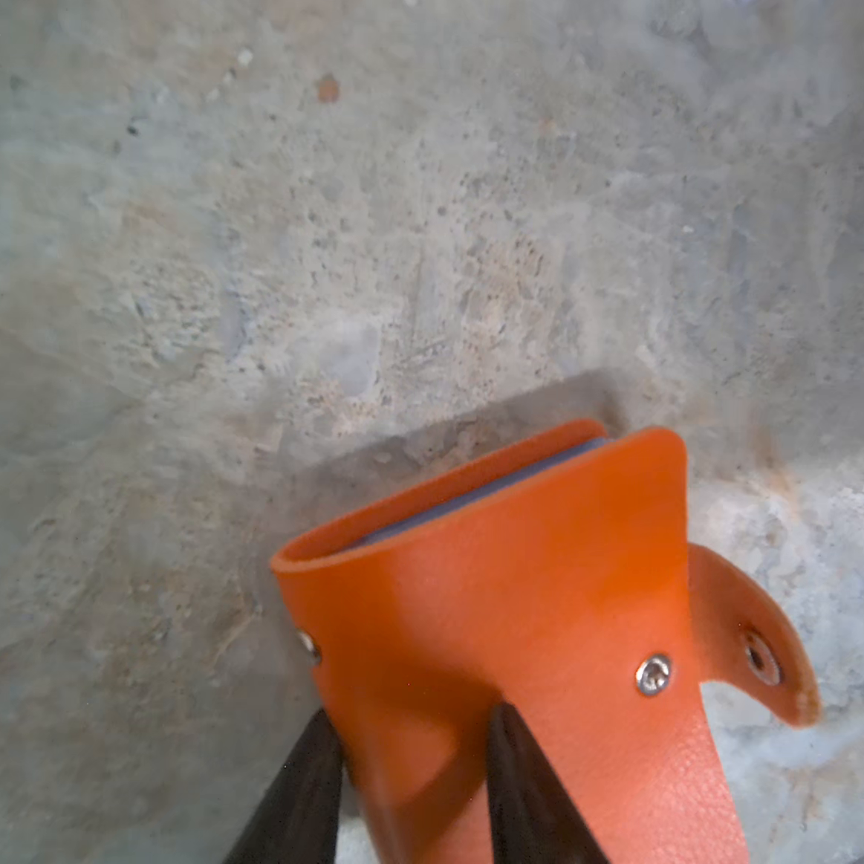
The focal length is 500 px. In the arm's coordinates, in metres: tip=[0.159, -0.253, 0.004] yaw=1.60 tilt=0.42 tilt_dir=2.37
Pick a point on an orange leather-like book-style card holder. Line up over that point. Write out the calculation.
Orange leather-like book-style card holder: pixel (524, 583)
Where the gripper would land: (408, 736)
Offset right in the image ≈ 0.018 m
Offset up in the image ≈ 0.030 m
Image right, in the arm's axes = (cos(yaw), sin(yaw)) = (cos(1.60), sin(1.60)) = (-0.029, 1.000)
Image up, in the arm's axes = (-sin(yaw), cos(yaw)) = (-1.000, -0.029)
Move = offset right × image right + offset up × image up = 0.018 × (-0.029, 1.000) + 0.030 × (-1.000, -0.029) = (-0.031, 0.017) m
Target = tip + move = (0.159, -0.253) + (-0.031, 0.017) = (0.128, -0.236) m
Distance to move = √((-0.031)² + 0.017²) = 0.035 m
Lined up before moving (within 0.02 m)? 0.035 ≥ 0.02, so no
